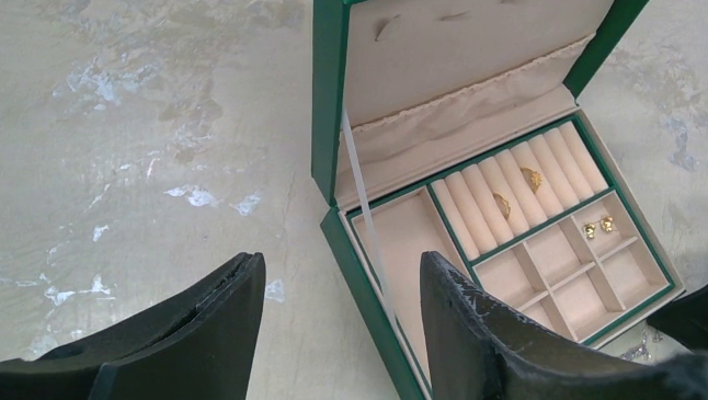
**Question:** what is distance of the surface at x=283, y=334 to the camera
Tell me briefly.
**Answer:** Maybe 350mm.

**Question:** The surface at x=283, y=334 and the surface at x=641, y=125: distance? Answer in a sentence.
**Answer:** I'd say 399mm.

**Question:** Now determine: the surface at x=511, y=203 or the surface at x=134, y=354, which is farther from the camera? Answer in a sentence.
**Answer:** The surface at x=511, y=203 is the more distant one.

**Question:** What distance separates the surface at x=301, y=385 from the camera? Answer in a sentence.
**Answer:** It's roughly 344mm from the lens.

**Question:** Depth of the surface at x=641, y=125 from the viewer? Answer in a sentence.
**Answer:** It's 461mm away.

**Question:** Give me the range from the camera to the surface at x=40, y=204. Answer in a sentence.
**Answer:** The camera is 340mm from the surface at x=40, y=204.

